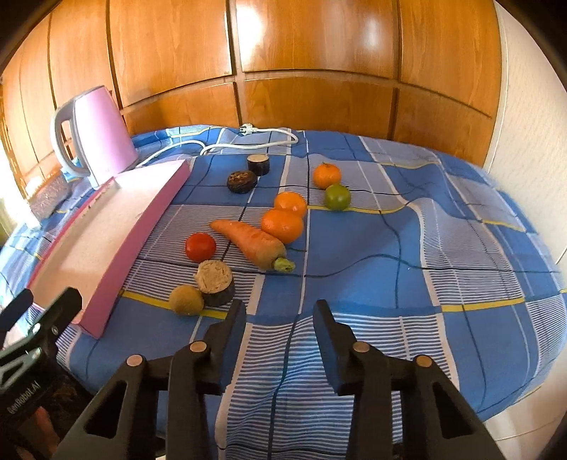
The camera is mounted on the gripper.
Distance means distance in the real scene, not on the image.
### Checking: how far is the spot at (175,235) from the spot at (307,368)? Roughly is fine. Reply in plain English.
Estimated: 20 cm.

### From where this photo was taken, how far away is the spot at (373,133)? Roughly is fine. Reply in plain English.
Somewhere near 48 cm.

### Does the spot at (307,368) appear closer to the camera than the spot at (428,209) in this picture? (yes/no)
Yes

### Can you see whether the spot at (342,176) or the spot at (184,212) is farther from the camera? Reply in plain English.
Probably the spot at (342,176).

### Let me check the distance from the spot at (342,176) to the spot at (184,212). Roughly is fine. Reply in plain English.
Just about 24 cm.

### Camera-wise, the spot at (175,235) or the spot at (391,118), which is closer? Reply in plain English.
That would be the spot at (175,235).

